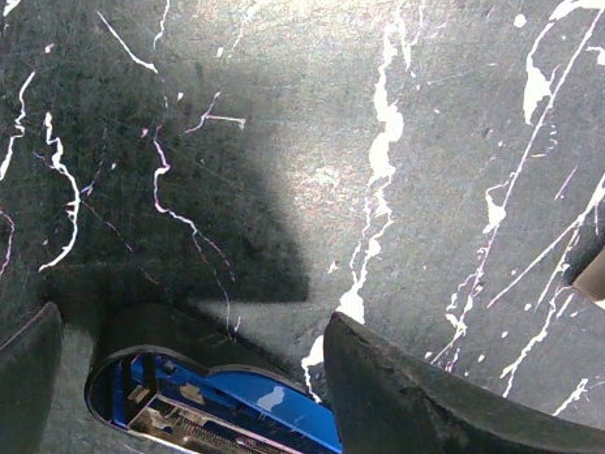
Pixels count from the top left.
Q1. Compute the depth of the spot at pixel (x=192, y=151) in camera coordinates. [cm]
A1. Estimated at 13.1 centimeters.

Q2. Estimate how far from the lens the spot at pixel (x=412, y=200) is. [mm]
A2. I'd say 157 millimeters.

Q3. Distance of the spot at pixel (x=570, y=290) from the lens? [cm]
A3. The camera is 19.1 centimeters from the spot at pixel (x=570, y=290).

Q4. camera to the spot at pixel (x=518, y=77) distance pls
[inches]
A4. Depth: 5.9 inches.

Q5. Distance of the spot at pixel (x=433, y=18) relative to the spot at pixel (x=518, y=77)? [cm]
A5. I'd say 2.9 centimeters.

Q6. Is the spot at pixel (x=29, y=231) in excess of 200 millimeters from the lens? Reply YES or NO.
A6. NO

